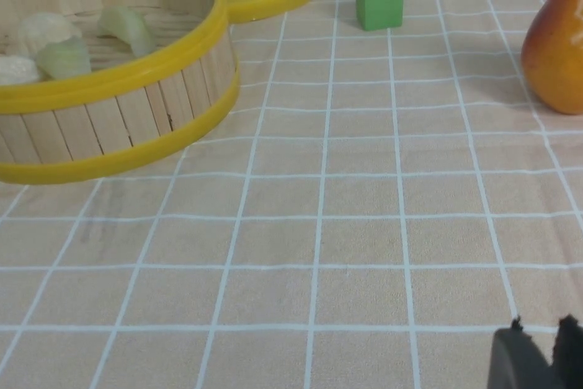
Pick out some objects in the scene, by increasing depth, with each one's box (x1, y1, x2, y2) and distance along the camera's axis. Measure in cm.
pale green piece: [35, 37, 92, 79], 38.3 cm
white round object: [6, 12, 82, 58], 44.0 cm
pale green piece: [97, 6, 156, 58], 45.2 cm

